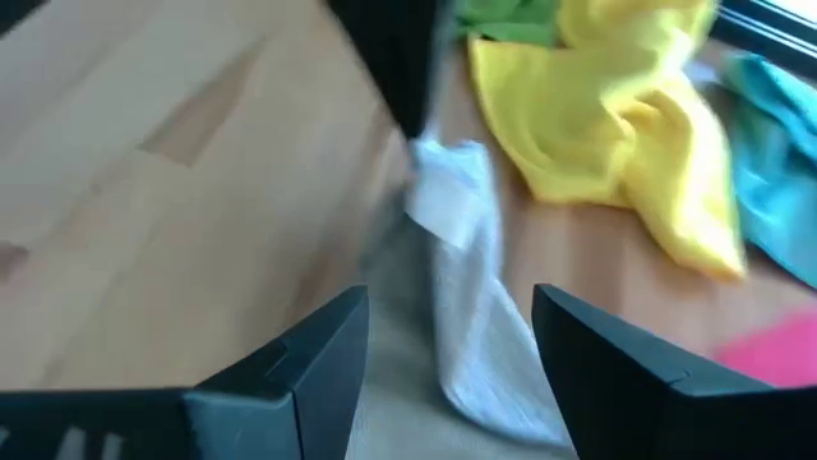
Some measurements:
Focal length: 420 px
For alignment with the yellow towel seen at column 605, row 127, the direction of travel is right.
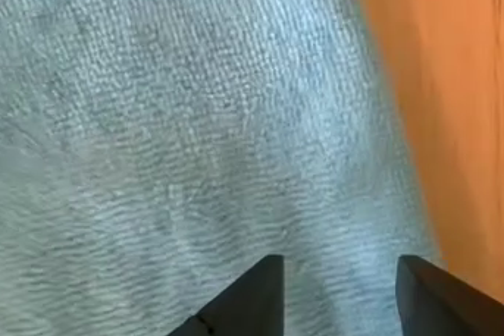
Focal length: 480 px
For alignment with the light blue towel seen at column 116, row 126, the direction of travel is left.
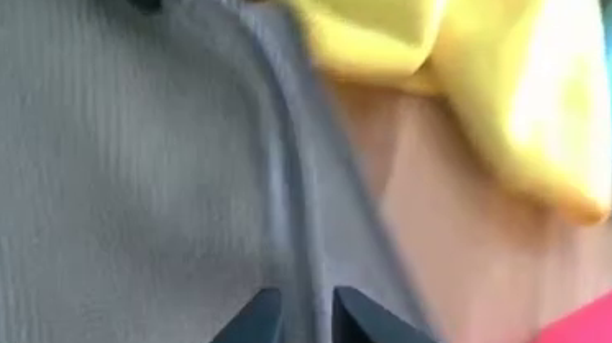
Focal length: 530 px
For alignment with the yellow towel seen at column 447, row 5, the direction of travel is right.
